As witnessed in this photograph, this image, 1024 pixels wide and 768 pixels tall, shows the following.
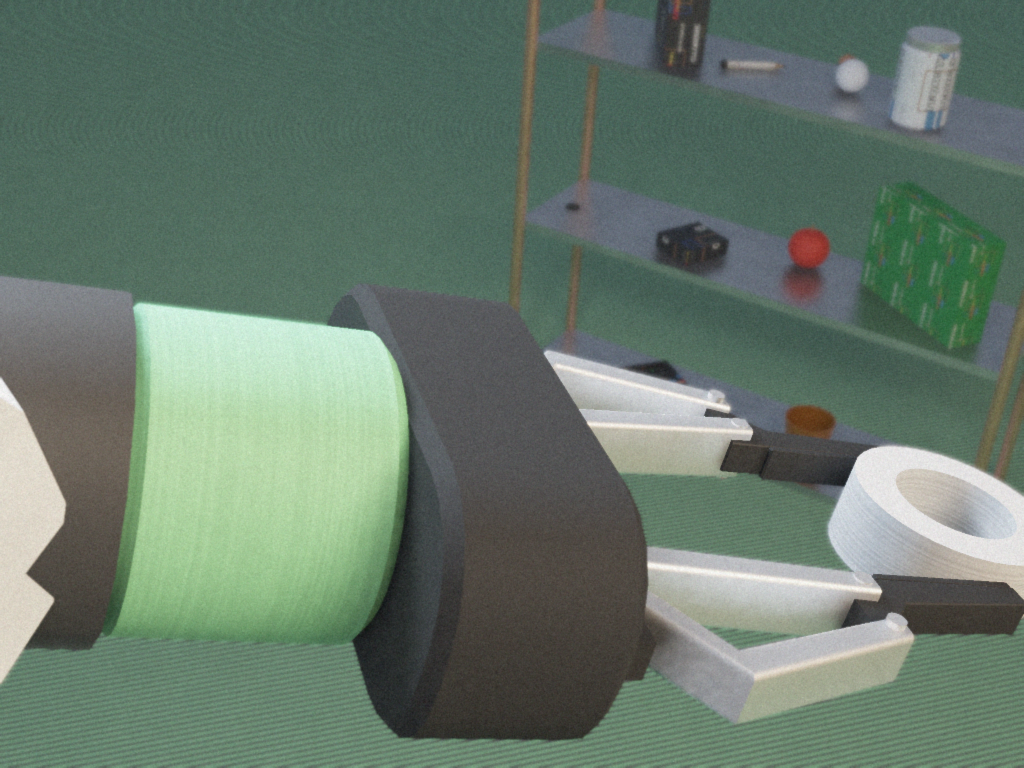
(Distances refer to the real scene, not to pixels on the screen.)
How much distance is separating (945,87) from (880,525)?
1662 mm

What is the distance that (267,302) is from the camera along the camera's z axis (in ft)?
8.707

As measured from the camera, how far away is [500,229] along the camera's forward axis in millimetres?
2974

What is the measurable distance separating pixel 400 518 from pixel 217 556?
36mm

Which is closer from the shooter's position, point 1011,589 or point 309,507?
point 309,507

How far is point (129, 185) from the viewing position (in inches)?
120.17

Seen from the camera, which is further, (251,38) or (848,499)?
(251,38)

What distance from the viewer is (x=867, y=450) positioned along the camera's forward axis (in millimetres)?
380

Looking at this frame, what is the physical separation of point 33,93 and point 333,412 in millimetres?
3450

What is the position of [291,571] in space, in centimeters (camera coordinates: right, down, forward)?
(-4.2, 3.6, 27.6)

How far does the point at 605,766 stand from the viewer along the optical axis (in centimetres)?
172.9

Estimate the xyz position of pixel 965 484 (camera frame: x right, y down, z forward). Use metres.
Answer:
(0.120, 0.027, 0.380)

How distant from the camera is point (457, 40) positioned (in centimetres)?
398.1

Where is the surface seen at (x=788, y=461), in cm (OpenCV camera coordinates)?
(7.3, 2.0, 37.9)

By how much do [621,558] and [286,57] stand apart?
3.676 m

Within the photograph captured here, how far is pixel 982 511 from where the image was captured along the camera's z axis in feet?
1.242

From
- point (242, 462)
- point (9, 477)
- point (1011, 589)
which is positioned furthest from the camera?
point (1011, 589)

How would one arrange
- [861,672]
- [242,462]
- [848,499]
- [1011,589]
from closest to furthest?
[242,462] → [861,672] → [1011,589] → [848,499]

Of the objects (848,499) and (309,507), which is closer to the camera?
(309,507)

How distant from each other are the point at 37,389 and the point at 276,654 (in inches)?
65.27

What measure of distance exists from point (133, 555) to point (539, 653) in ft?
0.252

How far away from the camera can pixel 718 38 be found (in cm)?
220.3

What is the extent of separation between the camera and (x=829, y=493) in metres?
2.214
